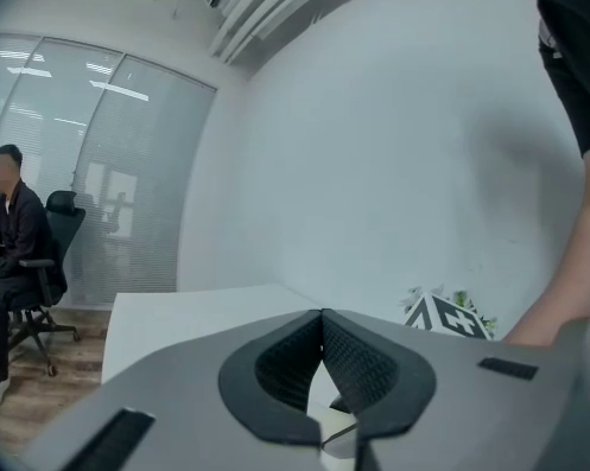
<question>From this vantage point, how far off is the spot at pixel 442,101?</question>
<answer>33.0 centimeters</answer>
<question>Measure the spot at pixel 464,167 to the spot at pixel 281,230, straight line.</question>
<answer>73.2 centimeters</answer>
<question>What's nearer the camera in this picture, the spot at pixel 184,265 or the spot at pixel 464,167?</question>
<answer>The spot at pixel 464,167</answer>
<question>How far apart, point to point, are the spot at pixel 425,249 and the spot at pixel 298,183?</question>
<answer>57.9 centimeters</answer>
